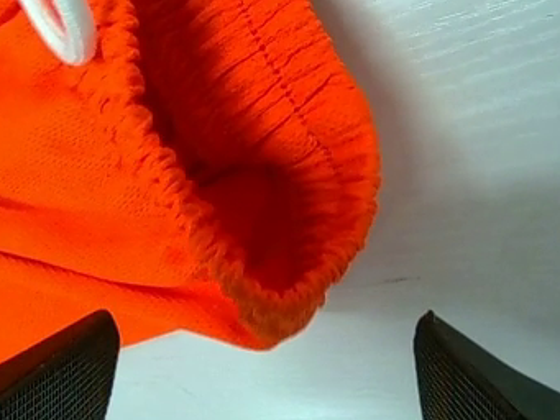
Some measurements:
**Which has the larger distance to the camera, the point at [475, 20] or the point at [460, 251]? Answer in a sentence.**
Comparing the point at [475, 20] with the point at [460, 251], the object at greater depth is the point at [460, 251].

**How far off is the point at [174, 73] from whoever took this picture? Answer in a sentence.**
The estimated depth of the point at [174, 73] from the camera is 17.2 centimeters.

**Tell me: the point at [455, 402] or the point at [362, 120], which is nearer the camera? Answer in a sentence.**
Between the point at [362, 120] and the point at [455, 402], the nearer to the camera turns out to be the point at [455, 402].

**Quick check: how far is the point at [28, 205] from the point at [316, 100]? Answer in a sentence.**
The point at [316, 100] lies at a distance from the point at [28, 205] of about 11.5 centimeters.

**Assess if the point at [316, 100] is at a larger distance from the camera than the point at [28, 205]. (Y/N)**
N

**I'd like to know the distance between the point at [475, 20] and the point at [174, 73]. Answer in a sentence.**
The vector from the point at [475, 20] to the point at [174, 73] has a length of 7.6 centimeters.

